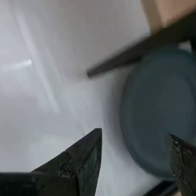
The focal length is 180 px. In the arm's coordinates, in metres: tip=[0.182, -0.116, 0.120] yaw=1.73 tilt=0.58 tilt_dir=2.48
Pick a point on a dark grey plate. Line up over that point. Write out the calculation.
Dark grey plate: at (172, 108)
Spot straight below the gripper: (76, 120)
Error right in the image: about 0.154 m
Error up in the image: about 0.014 m
Image right, in the arm's axes = (cos(yaw), sin(yaw)) = (cos(1.73), sin(1.73)) = (-0.159, 0.987)
Image up, in the arm's axes = (-sin(yaw), cos(yaw)) = (-0.987, -0.159)
Move = error right * image right + error up * image up = 0.154 * (-0.159, 0.987) + 0.014 * (-0.987, -0.159) = (-0.038, 0.150) m
New position = tip + move = (0.182, -0.116) + (-0.038, 0.150) = (0.144, 0.034) m
Distance to move = sqrt((-0.038)^2 + 0.150^2) = 0.155 m
Lined up to begin with (within 0.02 m)? 0.155 >= 0.02, so no
